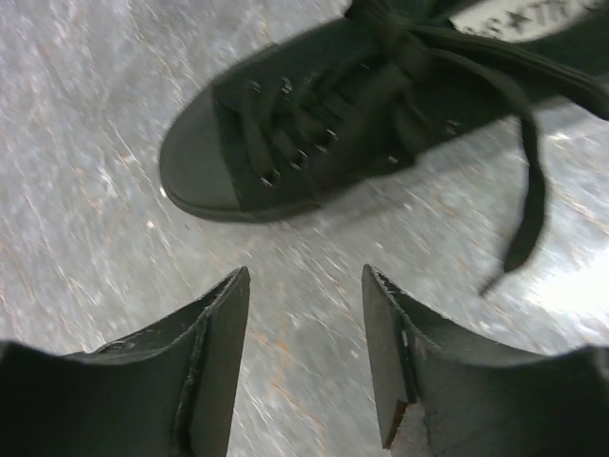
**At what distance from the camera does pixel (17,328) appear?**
~33cm.

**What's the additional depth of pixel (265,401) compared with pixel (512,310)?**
~6cm.

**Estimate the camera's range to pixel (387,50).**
~12cm.

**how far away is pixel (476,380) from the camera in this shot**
~5cm.

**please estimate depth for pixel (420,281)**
~19cm.

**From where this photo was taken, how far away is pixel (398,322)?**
~9cm.

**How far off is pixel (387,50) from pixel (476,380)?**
~11cm.

